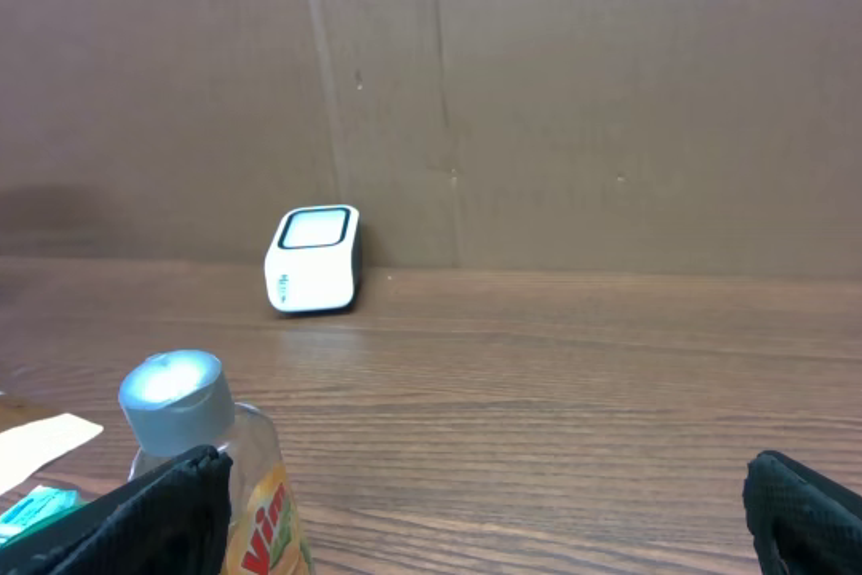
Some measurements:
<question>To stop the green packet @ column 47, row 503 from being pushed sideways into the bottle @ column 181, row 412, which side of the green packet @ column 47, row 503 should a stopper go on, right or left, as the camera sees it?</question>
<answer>Right.</answer>
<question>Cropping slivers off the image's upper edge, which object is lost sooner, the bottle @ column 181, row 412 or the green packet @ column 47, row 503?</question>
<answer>The bottle.</answer>
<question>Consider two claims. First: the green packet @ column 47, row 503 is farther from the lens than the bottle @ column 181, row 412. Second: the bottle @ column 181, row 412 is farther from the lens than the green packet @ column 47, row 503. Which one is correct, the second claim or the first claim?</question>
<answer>The first claim.</answer>
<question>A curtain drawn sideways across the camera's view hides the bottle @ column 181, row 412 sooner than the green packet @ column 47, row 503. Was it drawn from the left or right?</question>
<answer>Right.</answer>
